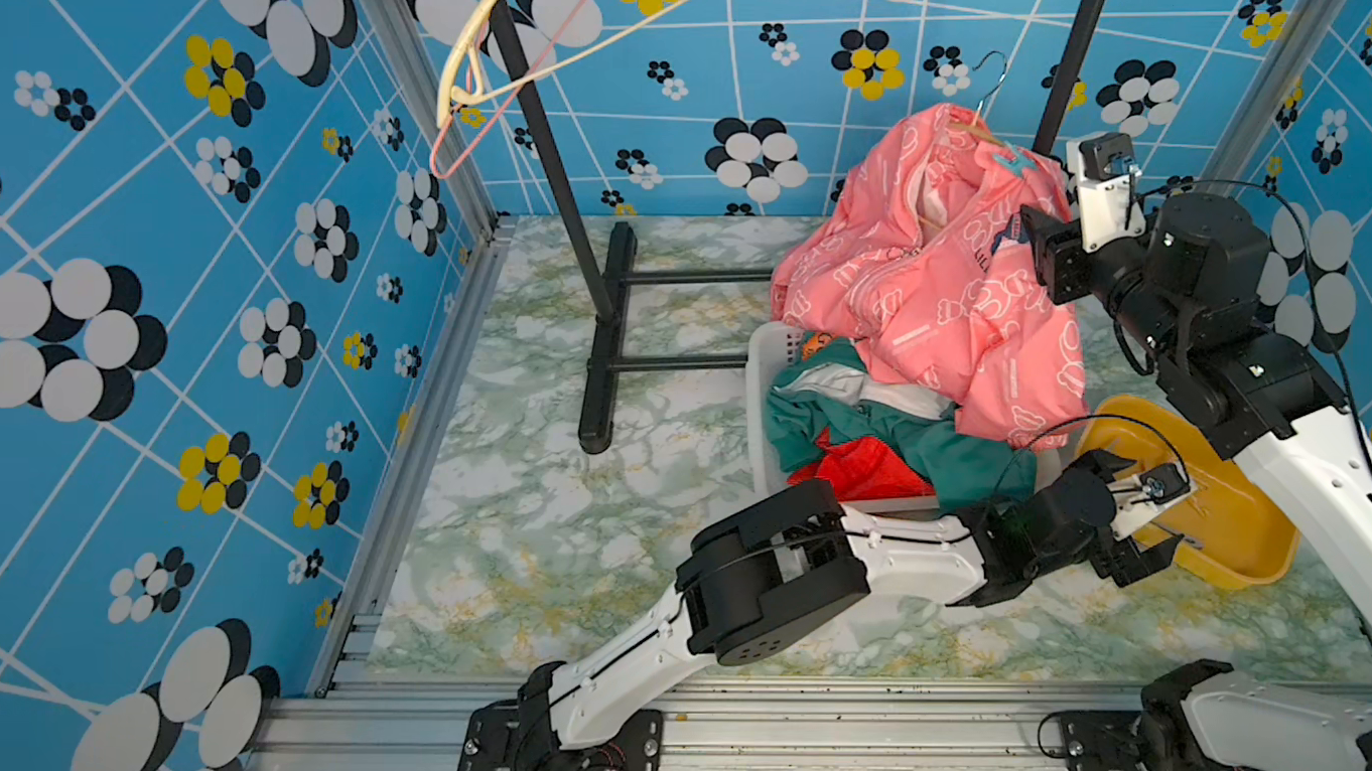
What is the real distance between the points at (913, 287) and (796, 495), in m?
0.332
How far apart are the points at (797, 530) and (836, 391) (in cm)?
34.5
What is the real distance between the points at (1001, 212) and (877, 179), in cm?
21.3
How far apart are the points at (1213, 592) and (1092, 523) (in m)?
0.335
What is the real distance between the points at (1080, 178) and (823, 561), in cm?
36.1
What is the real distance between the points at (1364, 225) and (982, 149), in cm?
54.7
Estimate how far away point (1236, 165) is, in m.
1.134
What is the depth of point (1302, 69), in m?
1.003
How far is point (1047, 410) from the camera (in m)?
0.683
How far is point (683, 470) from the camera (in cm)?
95.5
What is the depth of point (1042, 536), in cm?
66.0
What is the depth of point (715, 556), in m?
0.562
